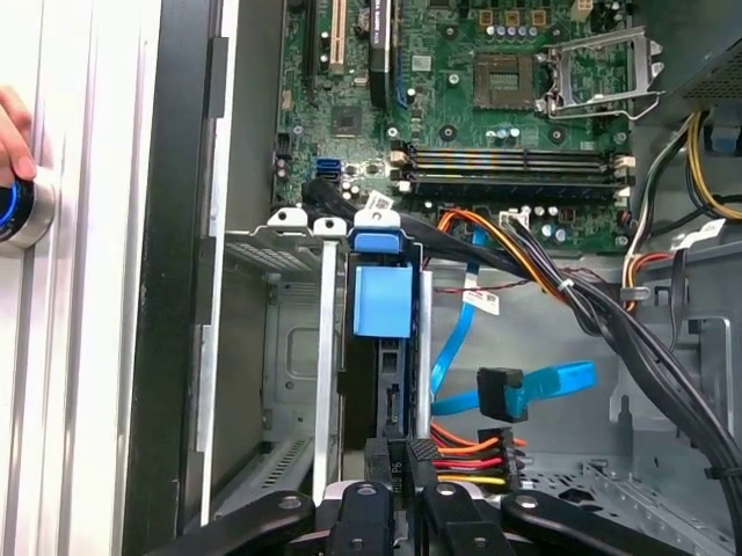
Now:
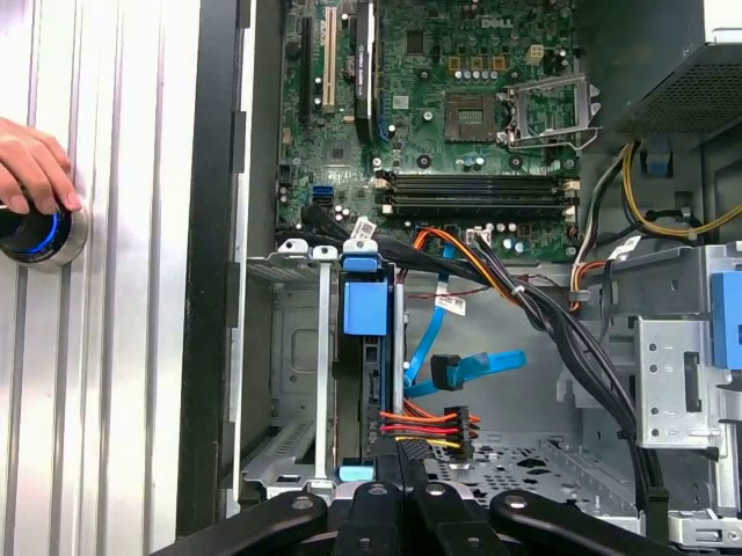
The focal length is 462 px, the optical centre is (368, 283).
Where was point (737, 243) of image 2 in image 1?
out of view
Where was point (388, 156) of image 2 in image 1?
[406, 126]
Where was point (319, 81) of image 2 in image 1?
[326, 36]
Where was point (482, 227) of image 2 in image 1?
[518, 210]
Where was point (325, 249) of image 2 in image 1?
[330, 222]
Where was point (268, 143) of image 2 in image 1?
[264, 104]
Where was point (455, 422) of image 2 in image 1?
[496, 449]
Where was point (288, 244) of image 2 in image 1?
[281, 215]
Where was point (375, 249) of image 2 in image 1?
[396, 223]
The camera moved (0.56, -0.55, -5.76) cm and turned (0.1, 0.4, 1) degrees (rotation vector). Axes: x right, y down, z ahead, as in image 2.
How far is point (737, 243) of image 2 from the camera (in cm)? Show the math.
Same point in image 1: out of view, so can't triangulate
Depth by eye ~ 21.6 cm
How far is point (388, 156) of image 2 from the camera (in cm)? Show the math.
Same point in image 1: (406, 126)
Lens distortion: small
Corrected for the turn = (406, 126) rotated by (-0.1, -0.4, -1) degrees = (400, 126)
Disparity in y = 126 - 156 = -30 px
Pixels from centre = 126 - 283 = -157 px
Depth = (focal length * move down - pixels from centre * move ahead) / disparity = (462 * (-0.55) - (-157) * (-5.76)) / (-30) = (-254.1 - 904.32) / (-30) = -1158.42 / (-30) = 38.6 cm
